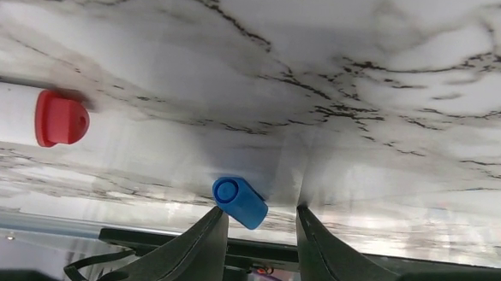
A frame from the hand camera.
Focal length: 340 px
For a vector drawn from the blue cap near (236, 198) to the red cap near (62, 120) in image coordinates, does its horizontal component point left or right?
left
Putting the red cap near (62, 120) into the spot the blue cap near (236, 198) currently occupies means moving it which way in the image, right or left?
right
Starting at the camera, which would the arm touch after the longer straight move, the blue cap near (236, 198) or the red cap near (62, 120)?
the blue cap
If the blue cap near (236, 198) were moved to exactly where the red cap near (62, 120) is, would it look bigger in the photo?
yes
